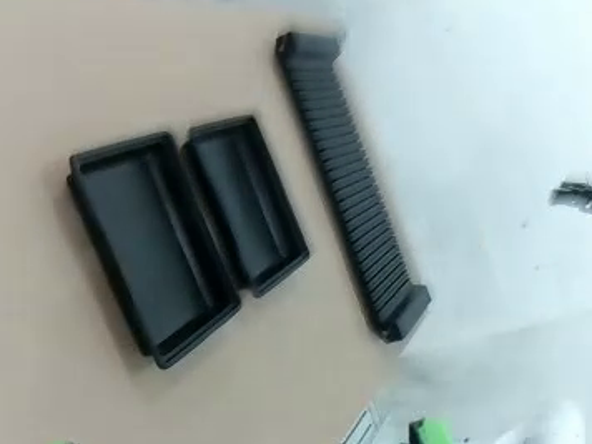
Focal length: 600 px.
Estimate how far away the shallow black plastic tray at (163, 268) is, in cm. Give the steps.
Real span ≈ 19.1 cm
Edge pixels: (114, 145), (196, 344)
Span in pixels = √((196 - 114)² + (344 - 145)²) = 215 px
Distance from the camera = focal length · real span / span in pixels = 600 · 19.1 / 215 = 53.3 cm
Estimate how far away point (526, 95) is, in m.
1.771
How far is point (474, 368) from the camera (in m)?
2.055
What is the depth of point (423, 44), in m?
1.895
